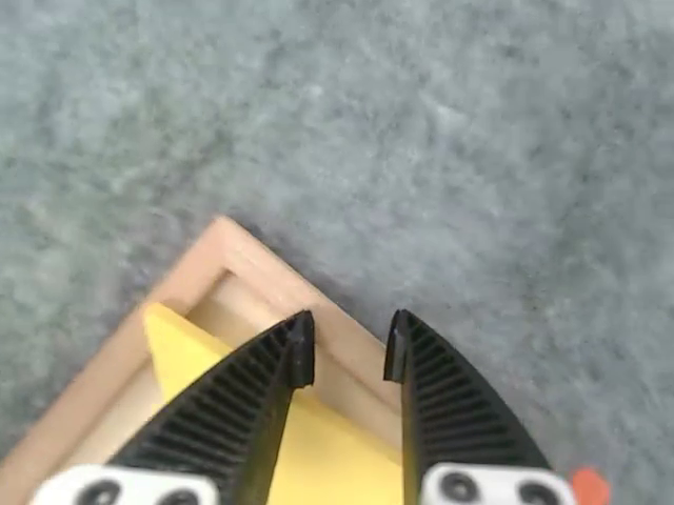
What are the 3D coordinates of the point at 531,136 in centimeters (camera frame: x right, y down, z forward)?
(5.4, -3.0, 13.1)

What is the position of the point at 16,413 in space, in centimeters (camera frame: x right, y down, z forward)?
(-8.5, 4.5, 12.8)

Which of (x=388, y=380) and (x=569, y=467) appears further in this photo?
(x=569, y=467)

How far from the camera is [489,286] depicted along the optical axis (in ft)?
0.437

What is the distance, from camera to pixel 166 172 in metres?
0.126

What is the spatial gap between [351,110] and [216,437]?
8.6 cm

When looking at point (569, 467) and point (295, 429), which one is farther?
point (569, 467)

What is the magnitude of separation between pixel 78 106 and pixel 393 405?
0.365 ft

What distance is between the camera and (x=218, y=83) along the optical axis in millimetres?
125

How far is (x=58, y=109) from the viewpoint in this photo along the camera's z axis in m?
0.123

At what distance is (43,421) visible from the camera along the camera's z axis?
0.403ft

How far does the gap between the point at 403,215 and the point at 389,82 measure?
3.5 centimetres

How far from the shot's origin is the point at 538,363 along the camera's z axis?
0.136 metres

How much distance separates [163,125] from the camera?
12.5 centimetres

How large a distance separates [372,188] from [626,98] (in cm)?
7.4

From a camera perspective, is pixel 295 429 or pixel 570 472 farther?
pixel 570 472

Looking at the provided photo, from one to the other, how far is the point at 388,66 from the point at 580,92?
0.053 m

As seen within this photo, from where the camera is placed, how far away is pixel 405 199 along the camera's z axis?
13.0cm

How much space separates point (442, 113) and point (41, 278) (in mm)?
115

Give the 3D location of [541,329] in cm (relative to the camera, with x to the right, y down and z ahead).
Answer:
(5.9, 2.3, 13.5)

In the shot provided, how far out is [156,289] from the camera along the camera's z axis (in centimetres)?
12.4
